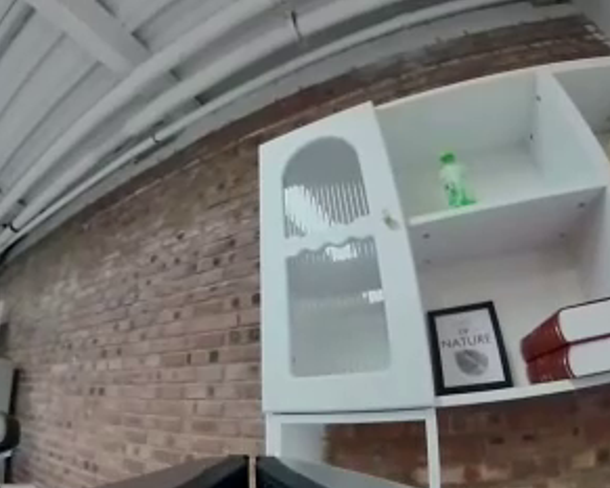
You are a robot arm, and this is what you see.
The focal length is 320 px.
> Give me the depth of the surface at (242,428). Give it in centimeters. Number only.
83.9
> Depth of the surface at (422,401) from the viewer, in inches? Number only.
17.3
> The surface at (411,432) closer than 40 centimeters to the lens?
no
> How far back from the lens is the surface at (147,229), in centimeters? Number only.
144.1
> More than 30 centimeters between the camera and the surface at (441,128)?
yes
